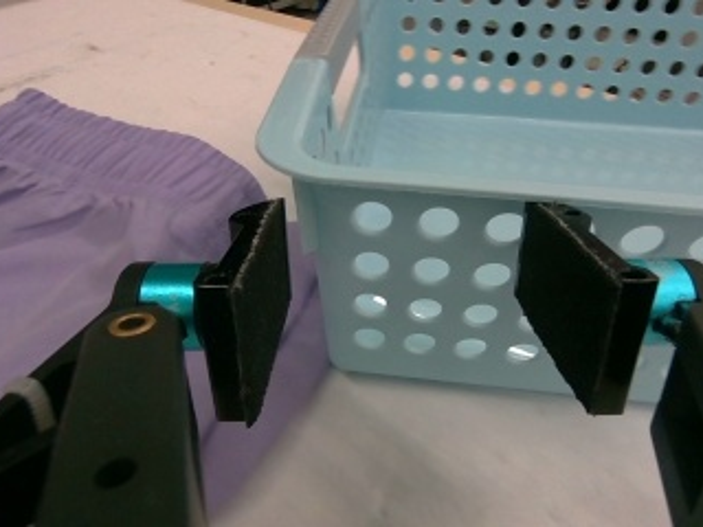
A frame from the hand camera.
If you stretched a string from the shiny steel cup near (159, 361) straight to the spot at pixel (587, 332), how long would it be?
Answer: no shiny steel cup in view
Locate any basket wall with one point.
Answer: (451, 273)
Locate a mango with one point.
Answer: not visible
